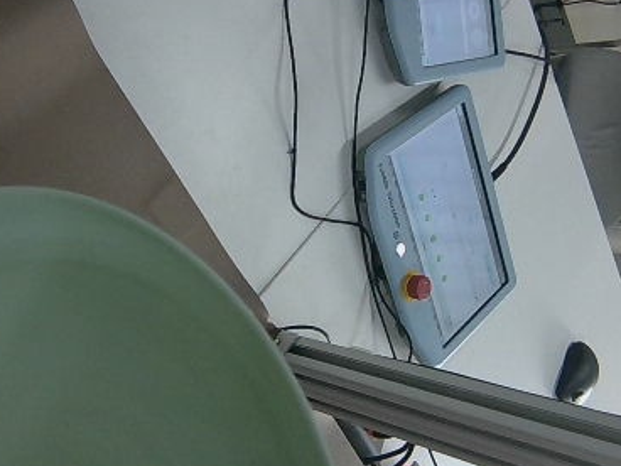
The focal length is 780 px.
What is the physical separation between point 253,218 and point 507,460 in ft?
1.192

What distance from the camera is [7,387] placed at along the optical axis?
225 mm

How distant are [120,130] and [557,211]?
0.882m

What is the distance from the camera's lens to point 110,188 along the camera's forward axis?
1.776 feet

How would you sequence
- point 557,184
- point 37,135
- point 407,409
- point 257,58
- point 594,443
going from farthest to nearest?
1. point 557,184
2. point 257,58
3. point 407,409
4. point 37,135
5. point 594,443

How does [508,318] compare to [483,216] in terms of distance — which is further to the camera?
[508,318]

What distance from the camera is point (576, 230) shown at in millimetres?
1303

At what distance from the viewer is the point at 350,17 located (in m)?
0.861

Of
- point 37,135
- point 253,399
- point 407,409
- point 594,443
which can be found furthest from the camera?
point 407,409

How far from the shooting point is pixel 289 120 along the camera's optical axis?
2.651ft

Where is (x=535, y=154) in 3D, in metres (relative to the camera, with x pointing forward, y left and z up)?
(1.189, -0.341, 0.119)

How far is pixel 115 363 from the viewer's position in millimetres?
223

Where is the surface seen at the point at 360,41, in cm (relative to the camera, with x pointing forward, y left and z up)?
(87.6, -5.6, 21.6)

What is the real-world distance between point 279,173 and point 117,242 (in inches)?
23.02

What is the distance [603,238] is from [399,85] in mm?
634

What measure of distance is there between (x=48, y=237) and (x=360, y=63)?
27.41 inches

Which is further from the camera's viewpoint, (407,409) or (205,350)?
(407,409)

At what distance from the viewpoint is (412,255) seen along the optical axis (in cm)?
92.4

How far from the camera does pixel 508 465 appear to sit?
516 mm

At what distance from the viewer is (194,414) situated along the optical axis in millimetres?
219

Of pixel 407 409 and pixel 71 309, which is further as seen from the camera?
pixel 407 409

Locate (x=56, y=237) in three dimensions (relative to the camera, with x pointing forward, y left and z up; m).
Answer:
(0.223, 0.073, -0.001)

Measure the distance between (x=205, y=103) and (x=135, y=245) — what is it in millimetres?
525
